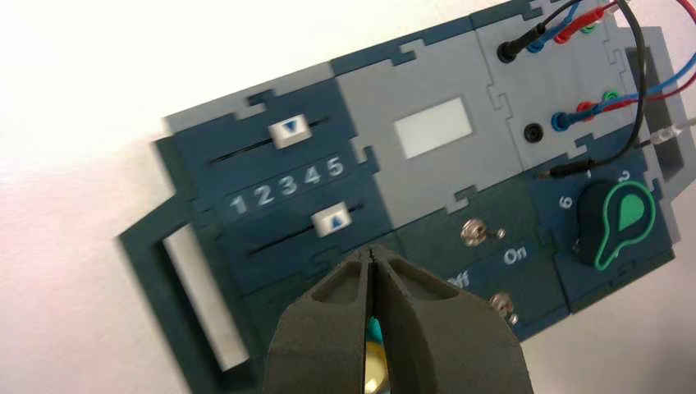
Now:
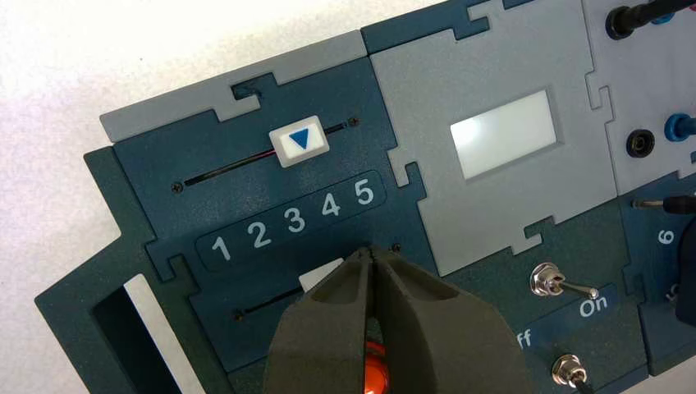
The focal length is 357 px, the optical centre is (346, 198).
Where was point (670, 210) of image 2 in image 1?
[553, 175]
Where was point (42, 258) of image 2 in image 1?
[106, 231]
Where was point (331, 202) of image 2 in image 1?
[314, 173]
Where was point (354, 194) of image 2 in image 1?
[329, 168]
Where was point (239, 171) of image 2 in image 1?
[251, 152]
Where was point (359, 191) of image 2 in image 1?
[332, 166]
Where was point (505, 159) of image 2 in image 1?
[434, 144]
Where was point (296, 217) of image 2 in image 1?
[289, 183]
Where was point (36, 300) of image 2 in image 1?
[118, 237]
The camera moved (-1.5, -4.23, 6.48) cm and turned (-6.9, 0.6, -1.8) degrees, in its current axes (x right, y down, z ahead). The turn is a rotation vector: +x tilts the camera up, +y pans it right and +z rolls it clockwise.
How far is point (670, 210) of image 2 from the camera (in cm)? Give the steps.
Match in image 1: (553, 175)
Lens distortion: small
Corrected for the turn = (553, 175) rotated by (6.9, -0.6, 1.8) degrees = (552, 138)
Parallax in x = 552 − 670 = -118 px
Pixels from centre = 552 − 346 = 206 px
Depth = (focal length × move right − pixels from centre × move ahead) ÷ parallax = (357 × (-1.5) − 206 × 6.48) ÷ (-118) = (-535.5 − 1334.88) ÷ (-118) = -1870.38 ÷ (-118) = 15.9 cm
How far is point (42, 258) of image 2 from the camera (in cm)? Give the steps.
Match in image 1: (106, 231)
Lens distortion: small
Corrected for the turn = (106, 231) rotated by (6.9, -0.6, 1.8) degrees = (101, 180)
Parallax in y = 180 − 258 = -78 px
Pixels from centre = 180 − 198 = -18 px
Depth = (focal length × move down − pixels from centre × move ahead) ÷ parallax = (357 × (-4.23) − (-18) × 6.48) ÷ (-78) = (-1510.11 − (-116.64)) ÷ (-78) = -1393.47 ÷ (-78) = 17.9 cm
